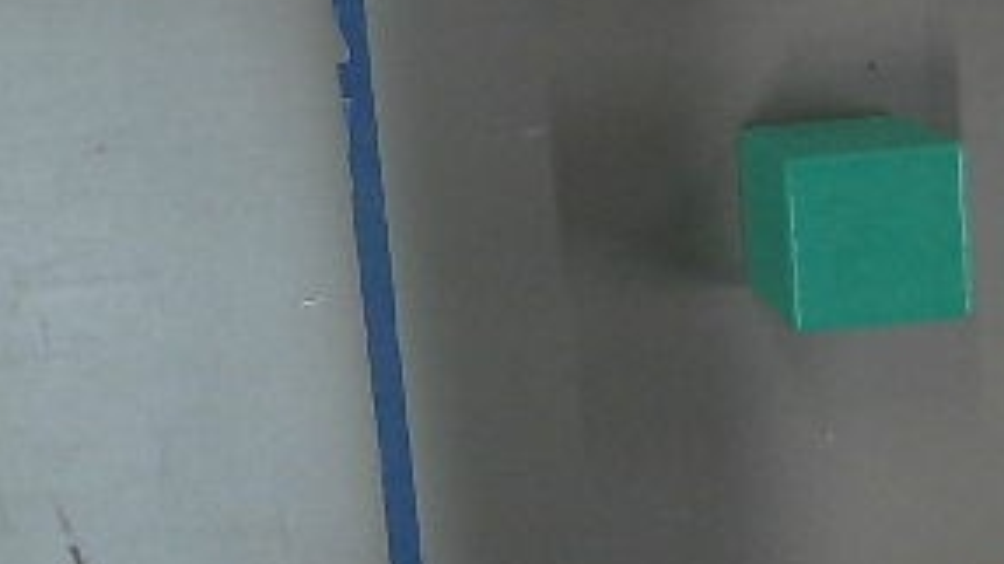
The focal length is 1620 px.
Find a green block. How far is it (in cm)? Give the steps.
Location: (855, 204)
Edges: (748, 230), (964, 215)
Size in the image = sqrt((964 - 748)**2 + (230 - 215)**2) = 217 px
Actual size ~ 5.9 cm
Depth = focal length * actual size / size in the image = 1620 * 5.9 / 217 = 44.0 cm
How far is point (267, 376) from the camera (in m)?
0.501
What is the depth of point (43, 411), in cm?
50.4
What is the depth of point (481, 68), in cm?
48.5
